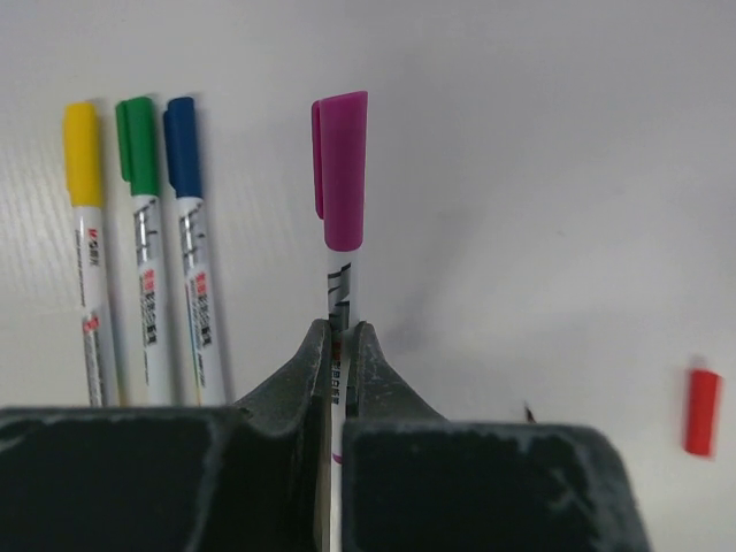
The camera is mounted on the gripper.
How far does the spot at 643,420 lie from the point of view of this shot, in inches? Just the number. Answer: 8.5
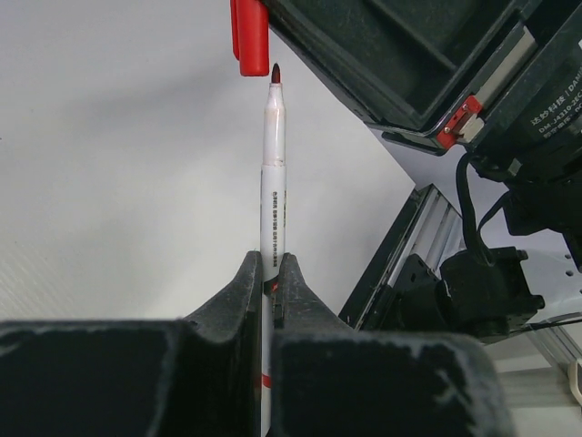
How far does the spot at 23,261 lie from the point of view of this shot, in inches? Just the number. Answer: 9.7
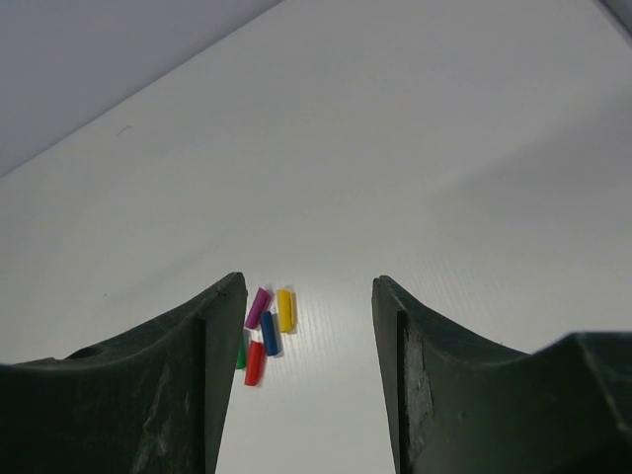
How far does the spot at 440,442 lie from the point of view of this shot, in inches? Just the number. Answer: 2.7
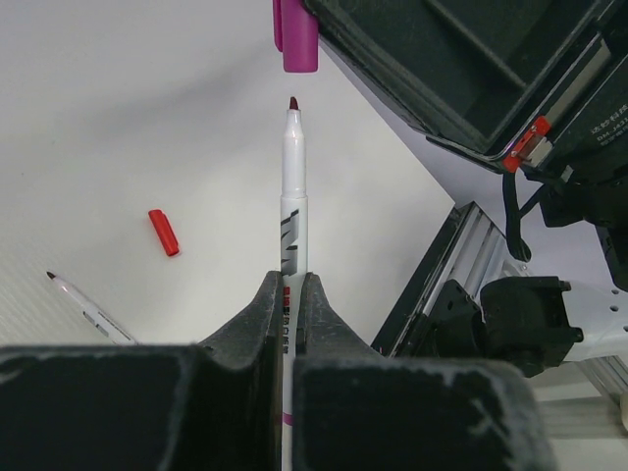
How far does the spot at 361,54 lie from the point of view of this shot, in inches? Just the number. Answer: 4.7
